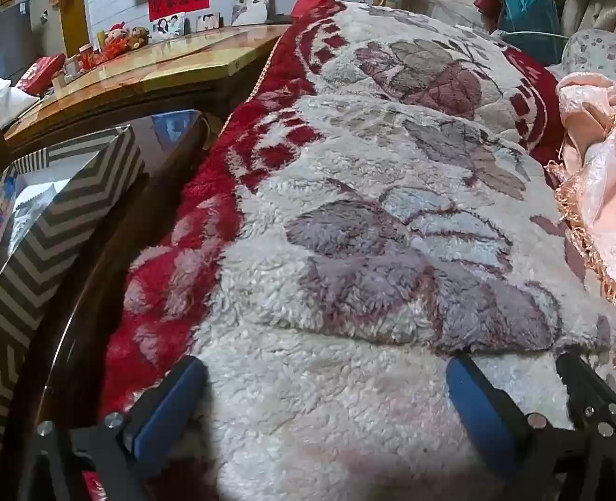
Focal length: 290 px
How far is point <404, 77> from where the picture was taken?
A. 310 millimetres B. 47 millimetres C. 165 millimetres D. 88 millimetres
A.
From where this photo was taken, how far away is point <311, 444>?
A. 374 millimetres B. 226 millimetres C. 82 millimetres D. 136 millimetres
C.
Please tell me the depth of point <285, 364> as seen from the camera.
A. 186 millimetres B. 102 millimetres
B.
